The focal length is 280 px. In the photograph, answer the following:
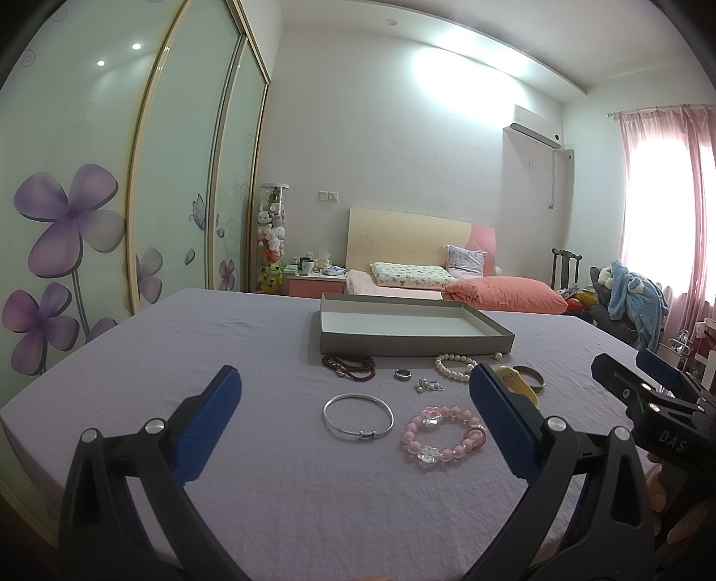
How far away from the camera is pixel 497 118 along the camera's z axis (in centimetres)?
225.1

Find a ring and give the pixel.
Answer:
[403, 373]

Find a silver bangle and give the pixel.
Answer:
(358, 414)

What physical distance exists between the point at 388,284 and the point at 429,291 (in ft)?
1.049

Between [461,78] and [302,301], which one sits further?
[461,78]

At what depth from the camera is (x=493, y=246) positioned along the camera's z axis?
98.66 inches

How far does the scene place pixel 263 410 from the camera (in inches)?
9.71

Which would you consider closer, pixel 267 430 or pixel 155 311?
pixel 267 430

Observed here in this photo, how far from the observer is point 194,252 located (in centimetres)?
132.6

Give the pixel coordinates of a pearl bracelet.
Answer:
(454, 365)

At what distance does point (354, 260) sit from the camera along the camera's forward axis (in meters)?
2.411

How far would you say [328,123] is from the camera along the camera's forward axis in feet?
7.091

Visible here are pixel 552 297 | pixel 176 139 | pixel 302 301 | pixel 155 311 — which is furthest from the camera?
pixel 552 297

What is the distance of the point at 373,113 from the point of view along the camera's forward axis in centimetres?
217.2

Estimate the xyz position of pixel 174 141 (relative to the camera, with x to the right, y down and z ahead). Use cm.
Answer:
(-82.5, -67.8, 89.9)

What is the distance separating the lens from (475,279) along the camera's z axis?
5.143 feet

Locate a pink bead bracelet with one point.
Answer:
(441,432)

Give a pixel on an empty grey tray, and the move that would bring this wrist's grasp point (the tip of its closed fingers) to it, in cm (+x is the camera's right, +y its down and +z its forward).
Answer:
[414,344], offset (8.4, 4.3, 25.7)

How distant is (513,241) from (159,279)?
120.62 inches

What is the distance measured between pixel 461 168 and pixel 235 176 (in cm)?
204.7

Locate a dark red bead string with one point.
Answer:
[350,365]

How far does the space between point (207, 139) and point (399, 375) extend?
159.3 cm

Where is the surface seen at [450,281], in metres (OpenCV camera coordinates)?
(0.727, -0.079, 2.058)
